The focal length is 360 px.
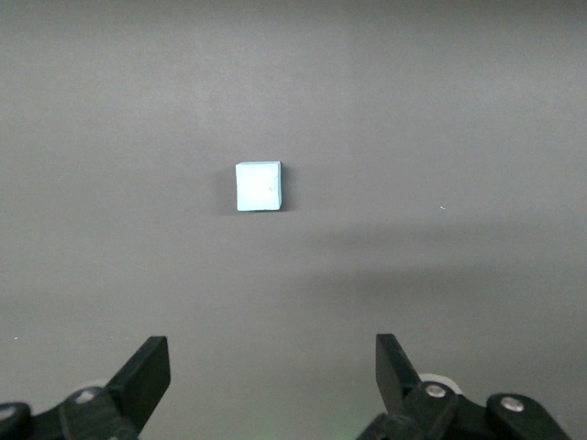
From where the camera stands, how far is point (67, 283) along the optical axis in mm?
564

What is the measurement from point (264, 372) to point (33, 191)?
1.509 feet

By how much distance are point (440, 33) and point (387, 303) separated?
40.0cm

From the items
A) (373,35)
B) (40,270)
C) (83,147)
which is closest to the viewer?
(373,35)

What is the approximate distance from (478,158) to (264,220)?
12.91 inches

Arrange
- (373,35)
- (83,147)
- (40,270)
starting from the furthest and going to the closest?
(40,270) → (83,147) → (373,35)

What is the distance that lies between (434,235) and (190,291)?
0.390 meters

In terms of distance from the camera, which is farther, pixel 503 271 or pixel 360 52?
pixel 503 271

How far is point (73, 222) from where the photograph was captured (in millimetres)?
544

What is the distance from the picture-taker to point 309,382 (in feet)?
1.937

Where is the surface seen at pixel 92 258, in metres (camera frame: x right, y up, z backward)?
(-0.321, -0.054, -0.555)

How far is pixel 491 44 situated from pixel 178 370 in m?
0.687

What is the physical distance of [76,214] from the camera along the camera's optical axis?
54.2 cm

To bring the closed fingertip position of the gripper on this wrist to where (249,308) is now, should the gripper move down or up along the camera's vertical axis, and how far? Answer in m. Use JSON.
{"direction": "down", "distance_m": 0.073}

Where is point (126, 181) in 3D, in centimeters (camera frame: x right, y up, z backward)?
(-25.6, 6.3, -53.2)

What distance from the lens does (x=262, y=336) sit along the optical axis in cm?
57.6

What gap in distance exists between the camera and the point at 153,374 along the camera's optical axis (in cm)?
13.5

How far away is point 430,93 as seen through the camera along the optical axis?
1.642ft

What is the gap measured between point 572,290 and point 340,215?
0.386 m

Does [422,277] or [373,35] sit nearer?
[373,35]

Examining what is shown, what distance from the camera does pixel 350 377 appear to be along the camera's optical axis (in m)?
0.587

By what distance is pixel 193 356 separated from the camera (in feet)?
1.920

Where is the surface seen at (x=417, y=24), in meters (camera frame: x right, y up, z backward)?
(0.166, 0.274, -0.483)

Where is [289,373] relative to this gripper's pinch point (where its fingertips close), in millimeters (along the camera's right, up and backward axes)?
(-1, -186, -424)

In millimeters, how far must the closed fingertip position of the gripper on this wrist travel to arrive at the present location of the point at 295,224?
382

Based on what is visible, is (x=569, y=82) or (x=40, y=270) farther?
(x=40, y=270)

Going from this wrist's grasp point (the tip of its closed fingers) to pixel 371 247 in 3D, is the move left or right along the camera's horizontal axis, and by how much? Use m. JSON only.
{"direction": "right", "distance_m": 0.126}
